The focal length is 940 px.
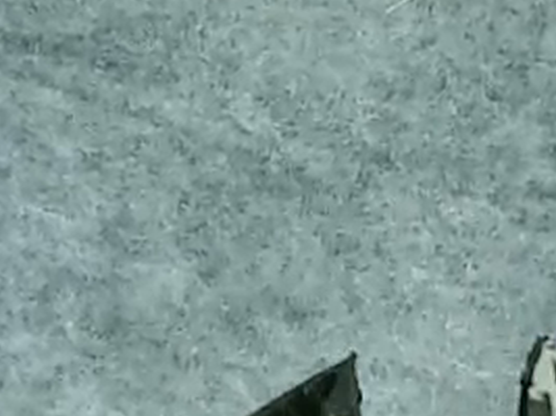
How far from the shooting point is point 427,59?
169mm

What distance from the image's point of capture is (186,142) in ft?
0.57

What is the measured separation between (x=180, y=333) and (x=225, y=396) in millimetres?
14

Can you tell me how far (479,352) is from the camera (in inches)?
6.32

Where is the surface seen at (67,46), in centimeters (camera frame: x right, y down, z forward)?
(-3.7, -2.9, 17.9)

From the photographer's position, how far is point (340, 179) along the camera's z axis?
0.17 meters

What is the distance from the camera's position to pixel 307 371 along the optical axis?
164 millimetres

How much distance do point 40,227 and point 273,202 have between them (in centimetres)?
4.1

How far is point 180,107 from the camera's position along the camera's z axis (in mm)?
174

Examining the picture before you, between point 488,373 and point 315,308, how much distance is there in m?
0.03

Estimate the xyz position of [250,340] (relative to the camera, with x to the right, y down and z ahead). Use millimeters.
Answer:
(-5, 23, 166)

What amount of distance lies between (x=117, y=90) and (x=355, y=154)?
44 millimetres

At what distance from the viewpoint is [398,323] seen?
0.535 feet

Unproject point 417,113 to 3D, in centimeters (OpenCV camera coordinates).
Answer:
(2.5, -1.7, 16.8)

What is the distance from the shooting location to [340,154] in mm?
169

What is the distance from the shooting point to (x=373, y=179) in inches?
6.59

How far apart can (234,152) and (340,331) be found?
0.122 feet

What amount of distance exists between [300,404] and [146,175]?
64 mm
